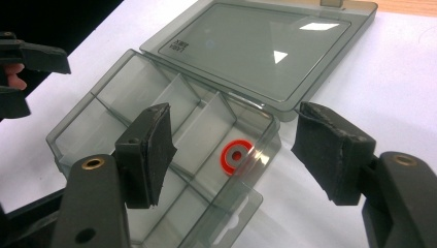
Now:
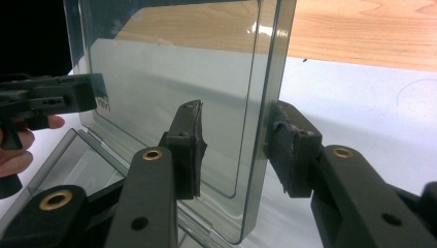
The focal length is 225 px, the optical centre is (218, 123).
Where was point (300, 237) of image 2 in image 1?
hidden
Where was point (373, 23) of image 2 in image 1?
out of view
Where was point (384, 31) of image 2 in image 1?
out of view
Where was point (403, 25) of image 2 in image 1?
out of view
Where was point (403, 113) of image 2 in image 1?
[422, 48]
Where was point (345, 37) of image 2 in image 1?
out of view
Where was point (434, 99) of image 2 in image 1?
out of view
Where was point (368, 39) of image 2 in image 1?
out of view
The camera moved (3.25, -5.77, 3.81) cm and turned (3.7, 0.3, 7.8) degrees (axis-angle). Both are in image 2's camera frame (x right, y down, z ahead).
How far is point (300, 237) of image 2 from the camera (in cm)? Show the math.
In image 1: hidden, so can't triangulate
Depth: about 12.5 cm
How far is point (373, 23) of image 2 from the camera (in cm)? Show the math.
In image 1: out of view, so can't triangulate
Depth: about 19.2 cm
